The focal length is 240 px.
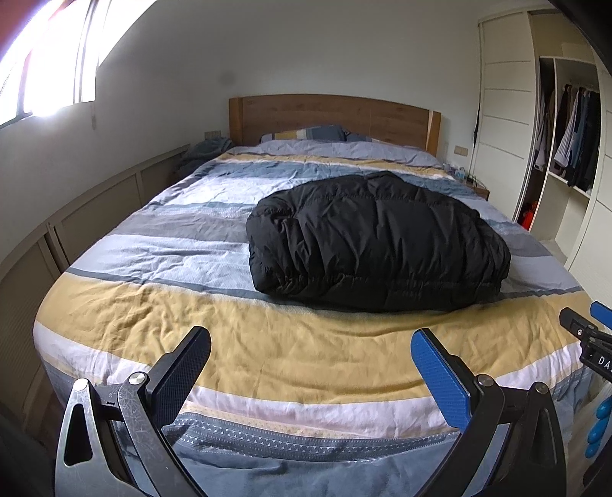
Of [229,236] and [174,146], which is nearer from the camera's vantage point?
[229,236]

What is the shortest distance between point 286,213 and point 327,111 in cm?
168.4

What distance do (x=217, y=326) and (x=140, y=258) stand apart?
32.0cm

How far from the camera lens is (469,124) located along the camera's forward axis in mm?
1625

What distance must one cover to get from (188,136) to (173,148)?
0.285 m

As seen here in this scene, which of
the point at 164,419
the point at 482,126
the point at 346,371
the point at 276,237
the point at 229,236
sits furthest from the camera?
the point at 482,126

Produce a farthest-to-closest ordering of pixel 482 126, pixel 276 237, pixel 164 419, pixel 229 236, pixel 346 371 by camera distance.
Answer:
pixel 482 126
pixel 229 236
pixel 276 237
pixel 346 371
pixel 164 419

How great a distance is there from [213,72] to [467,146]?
8.224 ft

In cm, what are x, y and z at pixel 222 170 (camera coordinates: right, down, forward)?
(-48.6, -49.8, 117.4)

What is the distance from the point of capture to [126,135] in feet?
3.252

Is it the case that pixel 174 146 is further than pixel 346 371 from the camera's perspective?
Yes

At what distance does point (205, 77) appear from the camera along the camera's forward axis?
1469 mm

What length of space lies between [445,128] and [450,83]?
48.0cm

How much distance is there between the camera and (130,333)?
0.313 m

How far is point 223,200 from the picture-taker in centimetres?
79.3

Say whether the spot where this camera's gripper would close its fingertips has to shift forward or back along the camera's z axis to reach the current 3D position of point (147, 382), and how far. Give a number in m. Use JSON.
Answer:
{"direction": "back", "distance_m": 0.069}

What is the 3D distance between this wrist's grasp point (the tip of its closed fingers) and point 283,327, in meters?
0.247

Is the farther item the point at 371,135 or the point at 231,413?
the point at 371,135

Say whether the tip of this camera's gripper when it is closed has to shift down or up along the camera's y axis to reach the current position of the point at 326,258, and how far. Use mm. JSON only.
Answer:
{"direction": "up", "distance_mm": 38}

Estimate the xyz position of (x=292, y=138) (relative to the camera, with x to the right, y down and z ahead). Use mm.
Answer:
(-142, -972, 1703)

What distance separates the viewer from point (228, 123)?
68.93 inches

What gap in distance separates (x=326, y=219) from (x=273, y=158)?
123.1cm

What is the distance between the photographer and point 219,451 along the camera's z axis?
0.187 metres

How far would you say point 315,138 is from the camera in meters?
1.677

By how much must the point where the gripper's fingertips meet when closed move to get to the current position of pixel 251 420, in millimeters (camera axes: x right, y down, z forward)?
(-71, 158, 100)

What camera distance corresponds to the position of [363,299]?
0.370m

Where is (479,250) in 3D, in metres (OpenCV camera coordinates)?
(0.313, -0.019, 0.355)
